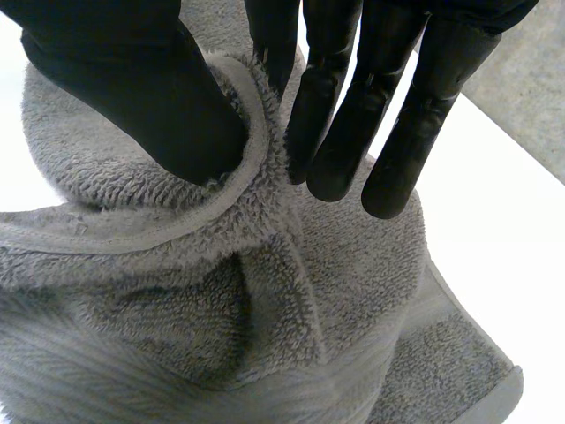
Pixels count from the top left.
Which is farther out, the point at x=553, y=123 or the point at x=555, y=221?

point at x=553, y=123

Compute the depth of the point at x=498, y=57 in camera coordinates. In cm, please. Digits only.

57.4

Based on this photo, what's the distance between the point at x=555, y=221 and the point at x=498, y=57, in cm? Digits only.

28.9

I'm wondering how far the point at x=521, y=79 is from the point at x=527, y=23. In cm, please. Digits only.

8.3

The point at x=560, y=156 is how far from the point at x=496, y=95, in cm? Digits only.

14.0

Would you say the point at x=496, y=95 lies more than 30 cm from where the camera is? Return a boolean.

True

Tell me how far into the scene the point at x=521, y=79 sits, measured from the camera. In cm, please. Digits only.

56.0

